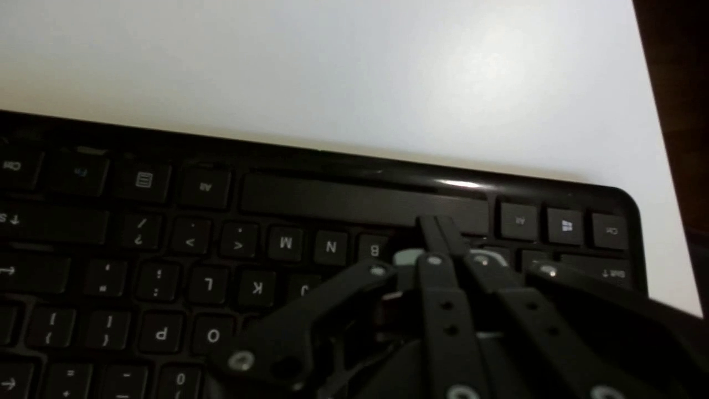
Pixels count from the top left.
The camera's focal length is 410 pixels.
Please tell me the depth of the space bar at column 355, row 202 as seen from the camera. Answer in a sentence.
It's roughly 178mm from the lens.

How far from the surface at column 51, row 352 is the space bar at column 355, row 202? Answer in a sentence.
I'd say 127mm.

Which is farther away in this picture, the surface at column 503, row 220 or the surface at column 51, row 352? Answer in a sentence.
The farther one is the surface at column 503, row 220.

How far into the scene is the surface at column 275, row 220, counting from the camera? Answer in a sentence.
It's about 172mm away.

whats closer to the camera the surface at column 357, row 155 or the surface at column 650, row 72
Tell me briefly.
Looks like the surface at column 357, row 155.

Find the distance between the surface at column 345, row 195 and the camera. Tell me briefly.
About 178mm from the camera.

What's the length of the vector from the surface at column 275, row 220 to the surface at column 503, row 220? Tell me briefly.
roughly 103mm

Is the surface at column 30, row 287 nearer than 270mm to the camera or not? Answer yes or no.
Yes.

